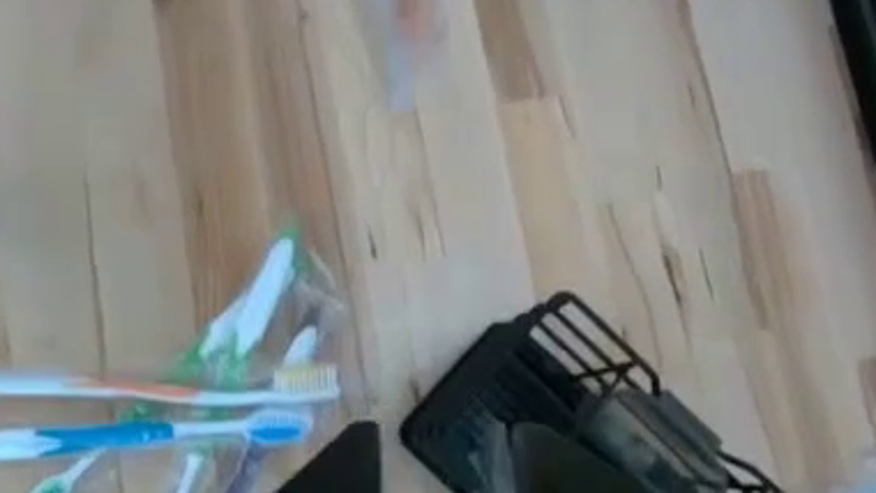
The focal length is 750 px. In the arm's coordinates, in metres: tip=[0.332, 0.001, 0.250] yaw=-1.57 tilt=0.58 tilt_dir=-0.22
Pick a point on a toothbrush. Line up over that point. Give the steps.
Toothbrush: pixel (275, 427)
Going straight down, the gripper lands at: (319, 475)
Error right in the image ≈ -0.022 m
Error up in the image ≈ 0.021 m
Image right, in the arm's axes = (cos(yaw), sin(yaw)) = (cos(-1.57), sin(-1.57)) = (0.001, -1.000)
Image up, in the arm's axes = (-sin(yaw), cos(yaw)) = (1.000, 0.001)
Move = error right × image right + error up × image up = -0.022 × (0.001, -1.000) + 0.021 × (1.000, 0.001) = (0.021, 0.022) m
New position = tip + move = (0.332, 0.001) + (0.021, 0.022) = (0.353, 0.023) m
Distance to move = √(0.021² + 0.022²) = 0.030 m
Lined up before the move (within 0.02 m)? 0.030 ≥ 0.02, so no
